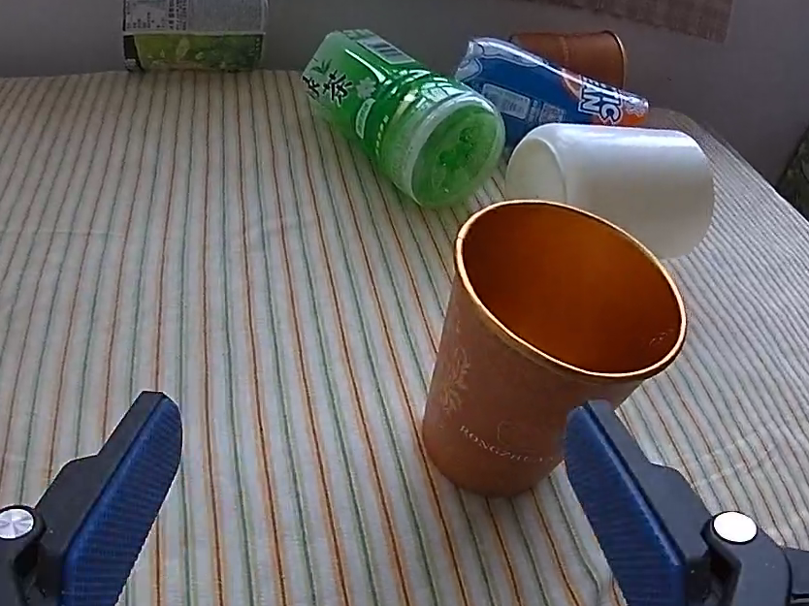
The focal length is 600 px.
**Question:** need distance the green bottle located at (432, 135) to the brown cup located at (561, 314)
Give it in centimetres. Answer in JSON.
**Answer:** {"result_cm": 11.7}

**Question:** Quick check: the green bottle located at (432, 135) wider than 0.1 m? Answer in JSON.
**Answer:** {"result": false}

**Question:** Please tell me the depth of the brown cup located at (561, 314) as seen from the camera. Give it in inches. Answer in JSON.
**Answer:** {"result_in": 8.0}

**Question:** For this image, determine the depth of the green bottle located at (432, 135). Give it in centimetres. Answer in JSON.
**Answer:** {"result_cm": 28.2}

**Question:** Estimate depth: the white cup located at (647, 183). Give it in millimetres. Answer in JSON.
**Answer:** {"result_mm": 267}

